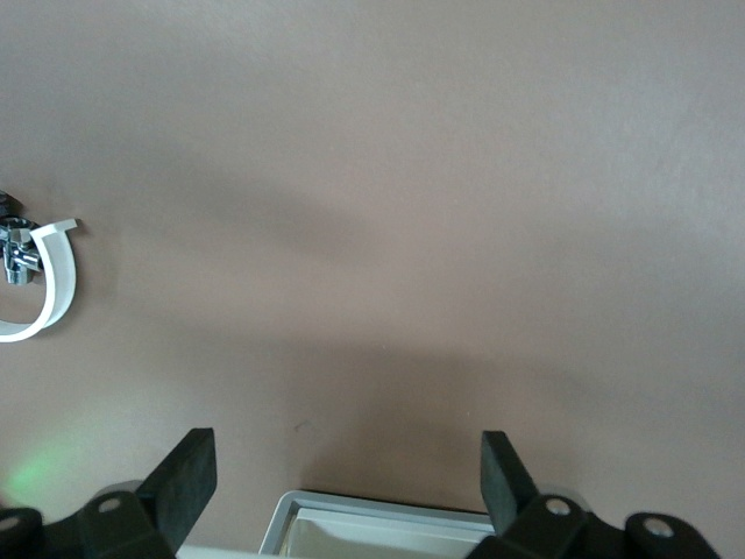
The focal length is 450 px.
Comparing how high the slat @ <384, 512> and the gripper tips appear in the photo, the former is lower.
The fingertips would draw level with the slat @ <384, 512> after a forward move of 259 mm.
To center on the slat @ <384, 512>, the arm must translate right.
